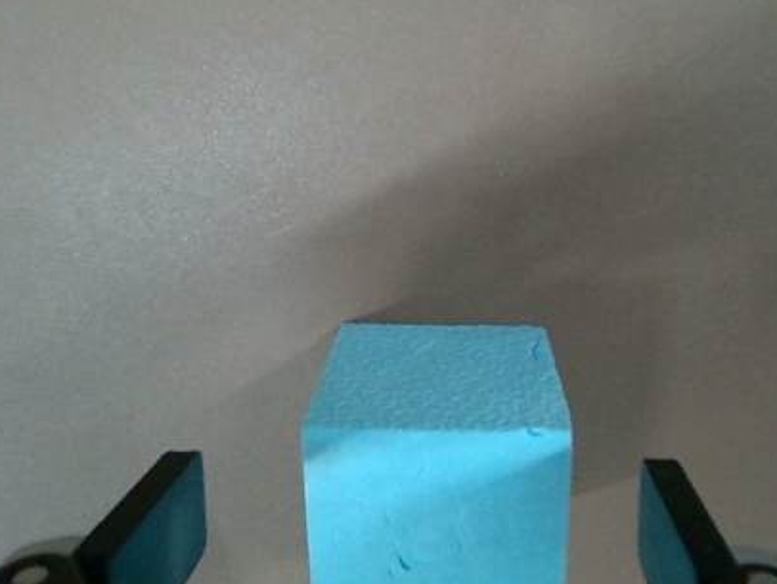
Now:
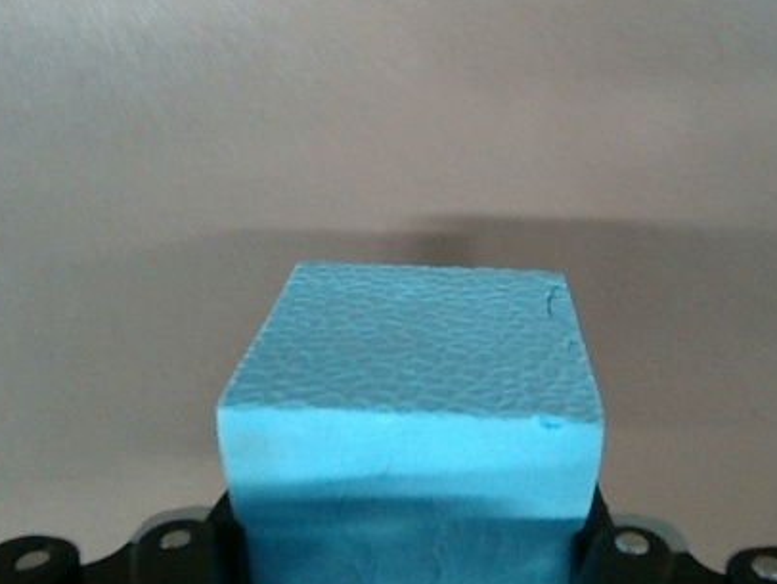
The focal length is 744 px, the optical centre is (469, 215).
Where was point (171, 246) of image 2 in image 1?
hidden
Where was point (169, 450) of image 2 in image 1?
[570, 571]
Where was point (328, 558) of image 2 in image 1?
moved
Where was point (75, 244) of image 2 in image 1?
hidden
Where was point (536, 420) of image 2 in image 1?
moved
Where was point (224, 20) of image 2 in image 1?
[485, 166]
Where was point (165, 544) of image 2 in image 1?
on the gripper
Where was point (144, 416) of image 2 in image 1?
hidden
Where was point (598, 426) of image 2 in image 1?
moved
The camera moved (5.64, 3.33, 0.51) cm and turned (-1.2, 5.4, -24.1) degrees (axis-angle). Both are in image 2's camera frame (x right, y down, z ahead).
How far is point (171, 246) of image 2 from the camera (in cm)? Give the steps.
Same point in image 1: hidden, so can't triangulate
Depth: about 21.2 cm
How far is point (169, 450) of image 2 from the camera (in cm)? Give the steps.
Same point in image 1: (570, 571)
Lens distortion: small
With the camera's turn undone = (570, 571) rotated by (1.2, -5.4, 24.1) degrees = (352, 548)
Shift in x = 352 - 169 = 183 px
Pixels from centre = 352 - 469 = -117 px
Depth = (focal length * move right - pixels from centre * move ahead) / shift = (744 * 5.64 - (-117) * 0.51) / 183 = (4196.16 - (-59.67)) / 183 = 4255.83 / 183 = 23.3 cm
